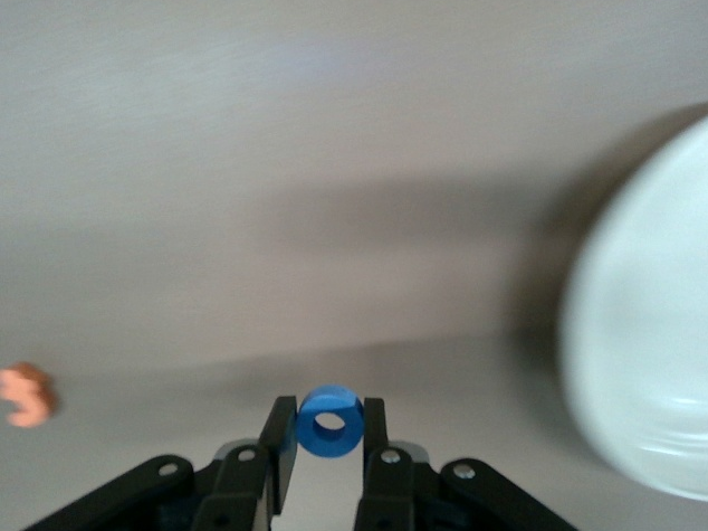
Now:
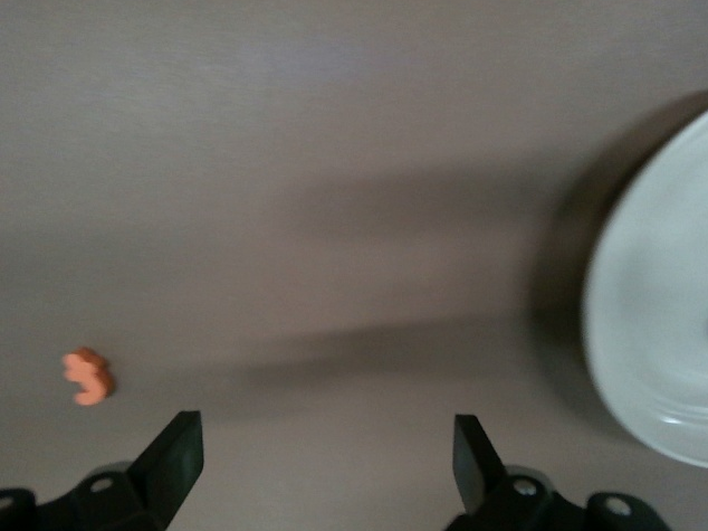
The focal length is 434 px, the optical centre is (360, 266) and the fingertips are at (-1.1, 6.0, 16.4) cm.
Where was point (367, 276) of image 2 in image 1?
[339, 291]
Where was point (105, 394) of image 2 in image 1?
[47, 414]
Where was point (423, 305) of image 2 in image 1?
[399, 324]
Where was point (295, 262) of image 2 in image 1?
[260, 273]
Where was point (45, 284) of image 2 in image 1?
out of view
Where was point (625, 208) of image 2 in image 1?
[612, 224]
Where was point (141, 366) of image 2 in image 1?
[89, 383]
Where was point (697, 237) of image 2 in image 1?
[685, 257]
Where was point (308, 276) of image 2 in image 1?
[274, 289]
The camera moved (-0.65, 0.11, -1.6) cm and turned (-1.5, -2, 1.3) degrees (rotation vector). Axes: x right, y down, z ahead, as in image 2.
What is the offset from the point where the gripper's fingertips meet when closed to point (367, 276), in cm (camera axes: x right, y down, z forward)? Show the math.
In image 1: (339, 291)
Lens distortion: small, but the point shifts too little to triangulate reliably
Estimated depth ≈ 22.0 cm
Right of the camera = (x - centre x) × depth / focal length = (367 - 360) × 22.0 / 434 = 0.4 cm
Down from the camera = (y - centre y) × depth / focal length = (276 - 266) × 22.0 / 434 = 0.5 cm
Offset = (right, down, depth) - fingertips = (0.4, 0.5, 22.0) - (-1.1, 6.0, 16.4) = (1.5, -5.5, 5.6) cm
Would closing now pinch that exact spot? no
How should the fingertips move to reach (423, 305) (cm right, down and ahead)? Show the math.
In image 1: (399, 324)
Lens distortion: small
With the camera's turn undone = (399, 324) rotated by (1.5, 2, -1.3) degrees = (415, 312)
Parallax in x = 415 - 423 = -8 px, too small to triangulate
Estimated depth ≈ 22.4 cm
Right of the camera = (x - centre x) × depth / focal length = (423 - 360) × 22.4 / 434 = 3.3 cm
Down from the camera = (y - centre y) × depth / focal length = (305 - 266) × 22.4 / 434 = 2.0 cm
Offset = (right, down, depth) - fingertips = (3.3, 2.0, 22.4) - (-1.1, 6.0, 16.4) = (4.4, -4.0, 6.0) cm
Would closing now pinch that exact spot? no
